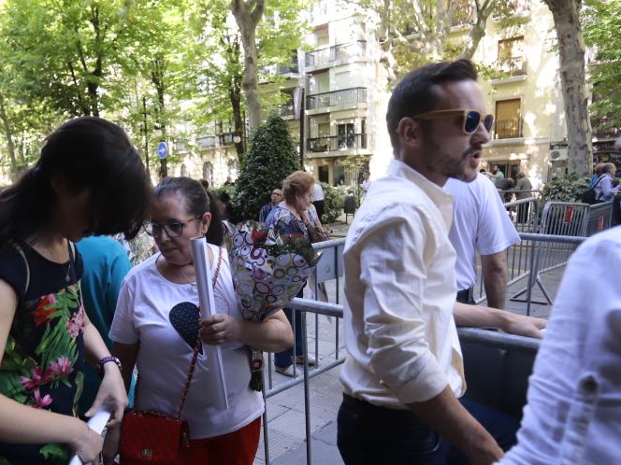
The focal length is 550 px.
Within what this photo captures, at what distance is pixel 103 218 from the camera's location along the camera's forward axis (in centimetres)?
148

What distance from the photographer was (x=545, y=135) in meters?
31.8

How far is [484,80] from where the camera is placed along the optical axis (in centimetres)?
2803

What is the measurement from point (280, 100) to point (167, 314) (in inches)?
1062

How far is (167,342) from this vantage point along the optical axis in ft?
6.80

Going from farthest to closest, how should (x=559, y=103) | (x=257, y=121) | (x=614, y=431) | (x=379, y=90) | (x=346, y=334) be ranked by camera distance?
(x=379, y=90) → (x=559, y=103) → (x=257, y=121) → (x=346, y=334) → (x=614, y=431)

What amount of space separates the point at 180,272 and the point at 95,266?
2.08ft

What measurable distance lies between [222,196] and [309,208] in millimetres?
6567

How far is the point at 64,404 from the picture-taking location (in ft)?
4.88

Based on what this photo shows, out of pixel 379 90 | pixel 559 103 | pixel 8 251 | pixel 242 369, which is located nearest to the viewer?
pixel 8 251

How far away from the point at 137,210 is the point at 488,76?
2524cm

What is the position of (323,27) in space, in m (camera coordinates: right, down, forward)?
(0.54, -14.25, 40.76)

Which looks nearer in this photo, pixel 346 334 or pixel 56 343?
pixel 56 343

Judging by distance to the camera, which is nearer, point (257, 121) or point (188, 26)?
point (257, 121)

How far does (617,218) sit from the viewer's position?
11.0 meters

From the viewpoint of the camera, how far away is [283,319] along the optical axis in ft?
7.29

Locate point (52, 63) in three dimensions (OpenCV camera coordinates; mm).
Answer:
(-7985, -5218, 16391)

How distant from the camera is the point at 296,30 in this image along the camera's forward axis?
23.0 metres

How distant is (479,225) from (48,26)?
53.6 ft

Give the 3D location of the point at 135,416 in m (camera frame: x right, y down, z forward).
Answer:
(-0.68, 0.72, 2.00)

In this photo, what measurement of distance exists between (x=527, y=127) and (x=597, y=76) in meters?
6.73

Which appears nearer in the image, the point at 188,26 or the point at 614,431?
the point at 614,431

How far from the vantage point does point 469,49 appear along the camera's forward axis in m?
16.9
